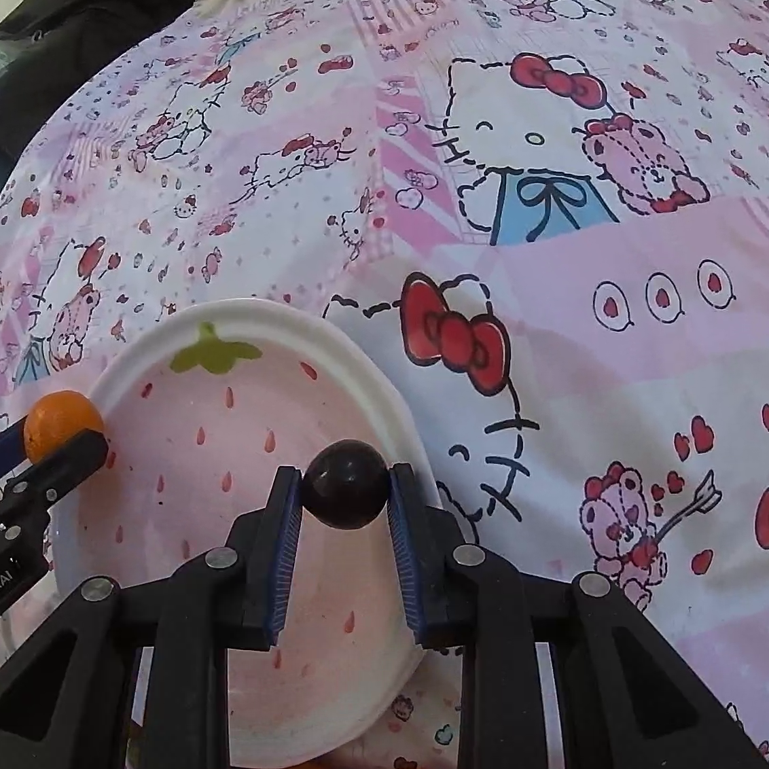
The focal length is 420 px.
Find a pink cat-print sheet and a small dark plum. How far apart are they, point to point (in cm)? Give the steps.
Pink cat-print sheet: at (632, 261), depth ≈ 11.6 cm
Small dark plum: at (345, 483), depth ≈ 10.8 cm
Gap across the image ≈ 12.1 cm
Depth gap = 11.6 - 10.8 = 0.8 cm
Straight-line distance = sqrt(gap across the image^2 + depth gap^2) = sqrt(12.1^2 + 0.8^2) = 12.1 cm
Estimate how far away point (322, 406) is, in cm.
15.8
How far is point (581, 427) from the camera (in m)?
0.11
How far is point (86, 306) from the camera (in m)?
0.23
